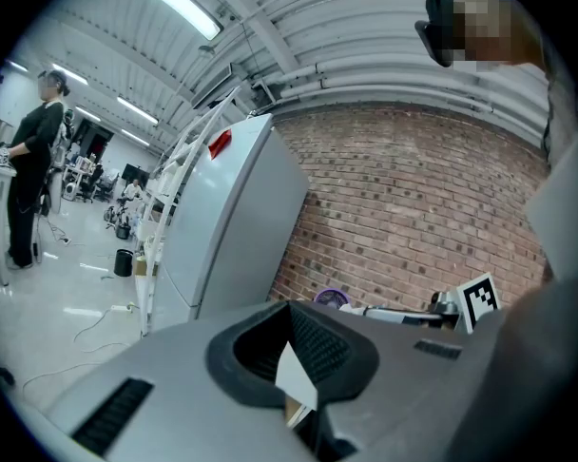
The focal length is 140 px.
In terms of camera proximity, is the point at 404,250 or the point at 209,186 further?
the point at 404,250

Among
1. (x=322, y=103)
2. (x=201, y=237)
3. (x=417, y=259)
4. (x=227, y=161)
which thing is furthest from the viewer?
(x=322, y=103)

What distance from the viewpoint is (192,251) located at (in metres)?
0.508

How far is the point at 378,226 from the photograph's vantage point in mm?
752

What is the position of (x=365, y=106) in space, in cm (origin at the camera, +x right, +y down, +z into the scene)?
(70.4, -113.7, 98.5)

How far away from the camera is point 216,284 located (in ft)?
1.736

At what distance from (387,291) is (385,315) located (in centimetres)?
66.8

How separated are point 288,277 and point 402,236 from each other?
738 millimetres

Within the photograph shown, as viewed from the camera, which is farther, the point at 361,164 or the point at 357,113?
the point at 357,113

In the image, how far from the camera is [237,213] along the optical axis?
53.7cm

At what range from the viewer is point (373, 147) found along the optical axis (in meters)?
0.874

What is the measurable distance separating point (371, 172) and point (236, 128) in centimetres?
84.8

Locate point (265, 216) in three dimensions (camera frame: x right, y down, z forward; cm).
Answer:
(-11.1, -7.1, 67.8)

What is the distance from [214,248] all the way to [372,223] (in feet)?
2.682

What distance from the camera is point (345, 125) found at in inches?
40.76

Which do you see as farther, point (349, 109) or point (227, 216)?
point (349, 109)

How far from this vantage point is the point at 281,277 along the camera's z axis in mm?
961

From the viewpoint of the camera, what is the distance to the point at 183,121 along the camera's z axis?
2482 mm

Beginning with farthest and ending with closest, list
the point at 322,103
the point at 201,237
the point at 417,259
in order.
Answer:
the point at 322,103
the point at 417,259
the point at 201,237

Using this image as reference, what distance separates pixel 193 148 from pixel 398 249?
4.402ft

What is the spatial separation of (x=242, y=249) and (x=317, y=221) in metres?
0.530

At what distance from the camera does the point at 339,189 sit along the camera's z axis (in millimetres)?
923

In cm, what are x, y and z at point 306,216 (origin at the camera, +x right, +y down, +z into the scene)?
(12.3, -10.3, 99.2)
